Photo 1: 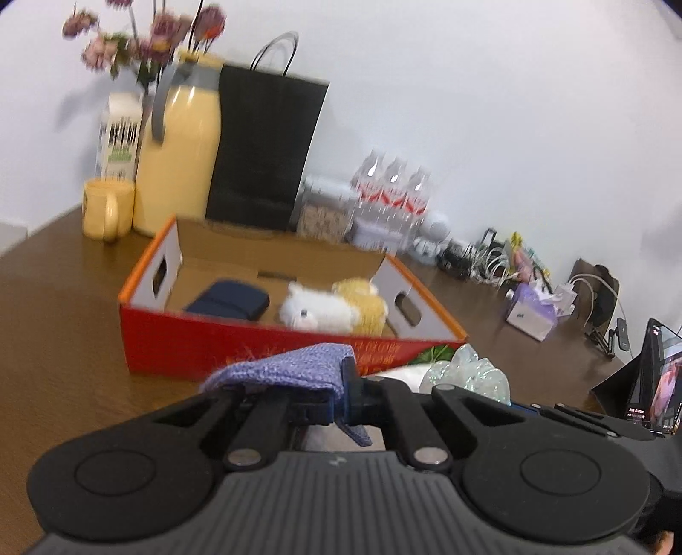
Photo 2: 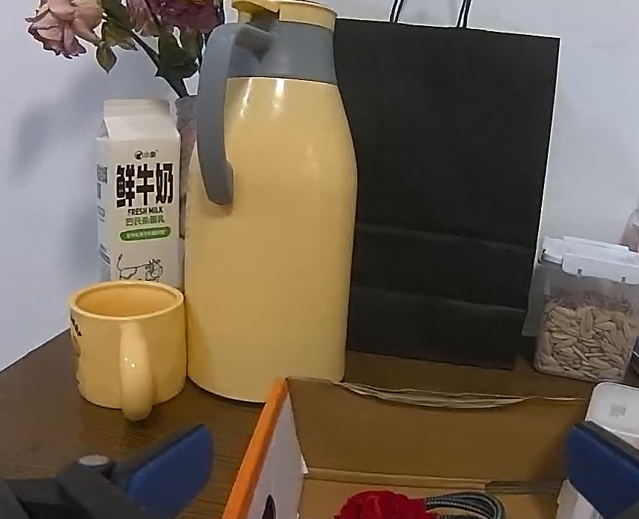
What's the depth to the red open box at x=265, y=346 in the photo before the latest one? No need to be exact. around 24 centimeters
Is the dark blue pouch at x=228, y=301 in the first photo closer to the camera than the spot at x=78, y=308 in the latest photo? yes
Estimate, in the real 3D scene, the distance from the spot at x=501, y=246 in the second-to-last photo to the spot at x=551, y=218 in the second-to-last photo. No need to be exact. around 27 centimeters
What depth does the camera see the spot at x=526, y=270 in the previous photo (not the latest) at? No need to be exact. around 82 centimeters
